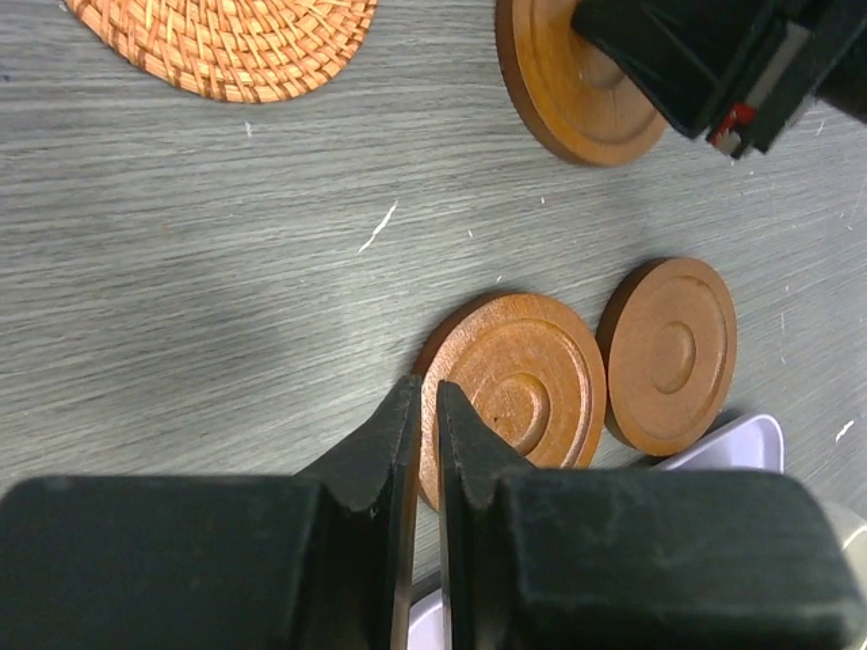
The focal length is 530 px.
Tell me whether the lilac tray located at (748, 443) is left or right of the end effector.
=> right
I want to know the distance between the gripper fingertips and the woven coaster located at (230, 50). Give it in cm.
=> 11.9
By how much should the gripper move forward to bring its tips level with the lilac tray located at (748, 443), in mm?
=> 82
